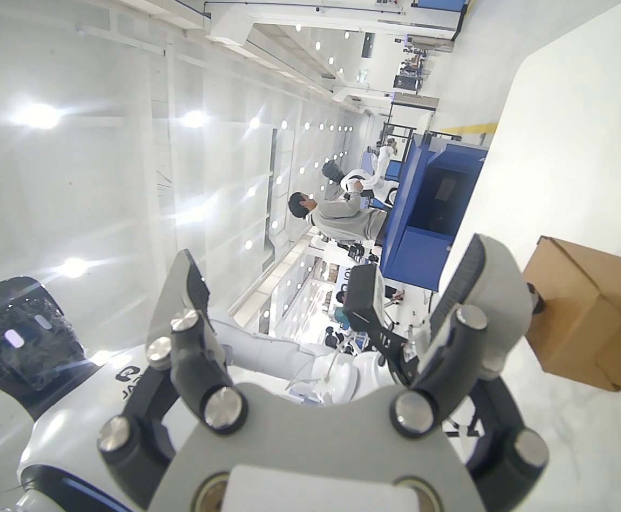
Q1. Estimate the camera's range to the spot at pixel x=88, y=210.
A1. roughly 3068 mm

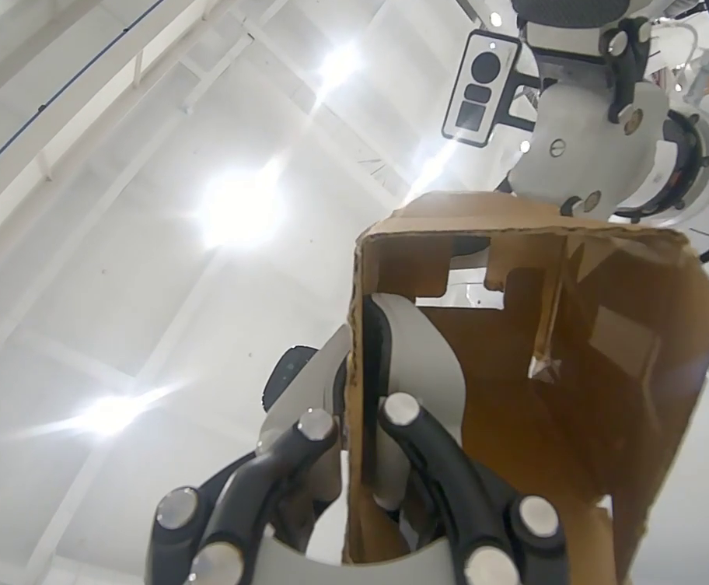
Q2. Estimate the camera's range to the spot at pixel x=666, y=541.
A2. roughly 291 mm

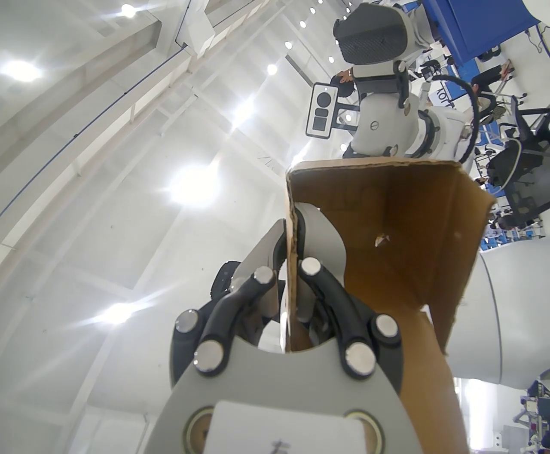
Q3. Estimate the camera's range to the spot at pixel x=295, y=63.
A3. roughly 5093 mm

